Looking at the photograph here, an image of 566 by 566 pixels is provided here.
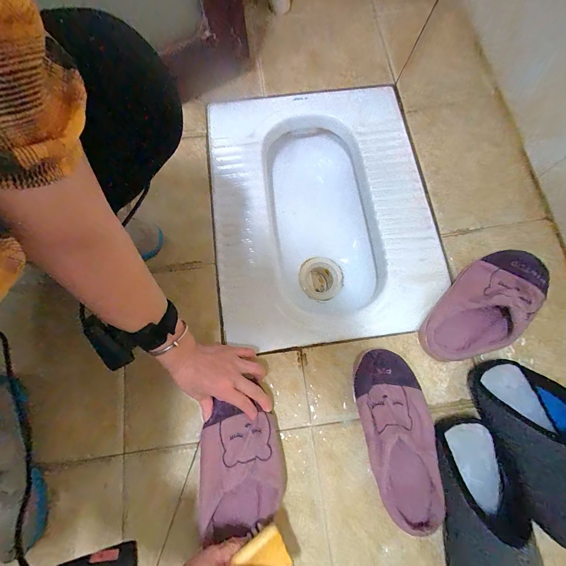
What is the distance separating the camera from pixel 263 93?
0.670 m

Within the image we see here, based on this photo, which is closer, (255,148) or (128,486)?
(128,486)

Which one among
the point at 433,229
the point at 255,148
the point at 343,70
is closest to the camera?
the point at 433,229

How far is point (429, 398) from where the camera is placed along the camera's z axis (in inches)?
18.41

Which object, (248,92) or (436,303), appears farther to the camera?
(248,92)

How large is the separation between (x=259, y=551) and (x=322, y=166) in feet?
2.415

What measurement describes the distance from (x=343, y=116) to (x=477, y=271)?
0.421 meters

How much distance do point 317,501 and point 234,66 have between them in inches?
35.02

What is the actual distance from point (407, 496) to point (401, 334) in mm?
235

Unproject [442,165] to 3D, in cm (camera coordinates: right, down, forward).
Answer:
(32.5, -23.8, 58.9)

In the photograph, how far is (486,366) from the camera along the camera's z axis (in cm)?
45.6

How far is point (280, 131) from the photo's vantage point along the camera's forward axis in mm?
681

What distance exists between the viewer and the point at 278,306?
0.536 m

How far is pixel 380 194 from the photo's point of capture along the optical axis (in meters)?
0.583

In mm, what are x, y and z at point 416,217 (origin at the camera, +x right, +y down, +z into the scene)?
(260, -127, 563)

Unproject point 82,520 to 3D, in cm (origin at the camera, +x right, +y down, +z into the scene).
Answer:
(-29.1, 34.4, 42.1)

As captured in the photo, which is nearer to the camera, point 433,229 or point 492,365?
point 492,365

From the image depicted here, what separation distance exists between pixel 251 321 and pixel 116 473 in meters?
0.311

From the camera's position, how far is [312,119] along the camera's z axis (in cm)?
65.1

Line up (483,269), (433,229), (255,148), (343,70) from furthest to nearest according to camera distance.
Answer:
(343,70) > (255,148) > (433,229) > (483,269)

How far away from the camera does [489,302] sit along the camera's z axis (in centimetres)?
47.9

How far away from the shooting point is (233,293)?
540 millimetres

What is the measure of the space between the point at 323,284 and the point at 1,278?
1.999 feet
